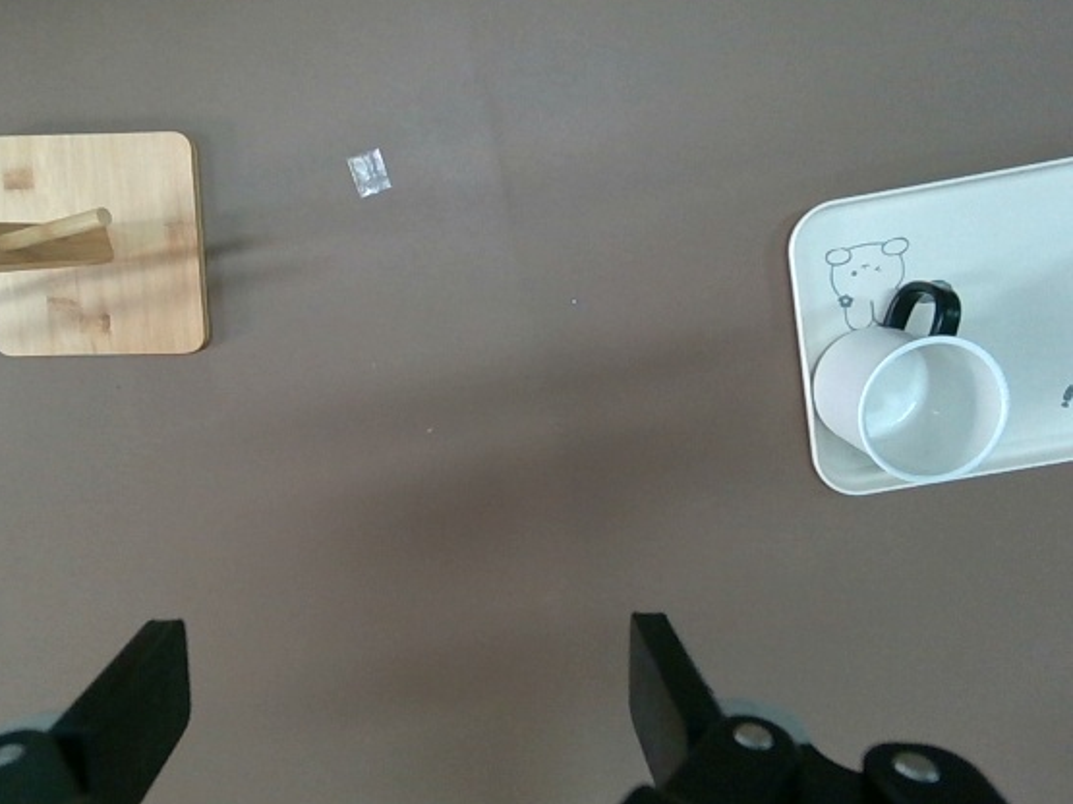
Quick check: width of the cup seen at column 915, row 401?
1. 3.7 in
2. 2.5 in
1
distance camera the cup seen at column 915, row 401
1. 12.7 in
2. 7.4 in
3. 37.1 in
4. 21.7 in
4
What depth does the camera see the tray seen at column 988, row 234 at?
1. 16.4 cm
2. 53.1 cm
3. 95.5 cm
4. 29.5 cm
2
